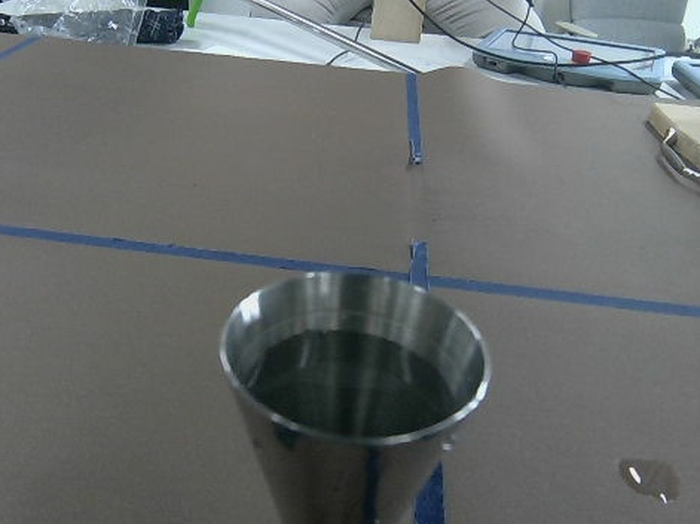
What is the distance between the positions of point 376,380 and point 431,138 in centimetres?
42.6

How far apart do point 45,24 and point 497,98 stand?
2.167 ft

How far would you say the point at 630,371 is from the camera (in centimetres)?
31.6

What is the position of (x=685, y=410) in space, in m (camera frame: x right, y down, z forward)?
(0.139, 0.061, 0.297)

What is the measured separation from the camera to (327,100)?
616 mm

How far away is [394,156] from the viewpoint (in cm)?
51.1

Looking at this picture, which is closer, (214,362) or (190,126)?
(214,362)

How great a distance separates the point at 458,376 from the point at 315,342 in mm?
31

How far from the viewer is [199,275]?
35.1 centimetres

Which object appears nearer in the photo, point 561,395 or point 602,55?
point 561,395

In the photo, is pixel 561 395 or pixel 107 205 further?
pixel 107 205

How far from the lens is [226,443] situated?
25.6 centimetres

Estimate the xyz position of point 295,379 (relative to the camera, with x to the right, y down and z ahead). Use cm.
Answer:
(-1.2, 2.5, 14.8)

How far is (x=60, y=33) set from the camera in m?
0.950

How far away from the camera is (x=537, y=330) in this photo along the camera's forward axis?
33.6 centimetres

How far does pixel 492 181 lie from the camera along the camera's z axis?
0.488 meters

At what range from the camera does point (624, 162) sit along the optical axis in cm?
54.1

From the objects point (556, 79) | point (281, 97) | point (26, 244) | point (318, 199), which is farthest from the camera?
point (556, 79)

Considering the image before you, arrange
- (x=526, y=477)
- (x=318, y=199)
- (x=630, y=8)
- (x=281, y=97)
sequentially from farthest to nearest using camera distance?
1. (x=630, y=8)
2. (x=281, y=97)
3. (x=318, y=199)
4. (x=526, y=477)

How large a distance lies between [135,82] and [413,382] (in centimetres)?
54.7

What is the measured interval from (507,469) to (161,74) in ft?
1.679

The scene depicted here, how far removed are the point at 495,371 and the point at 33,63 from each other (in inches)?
21.51

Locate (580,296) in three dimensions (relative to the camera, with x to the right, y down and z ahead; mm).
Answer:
(119, 17, 367)
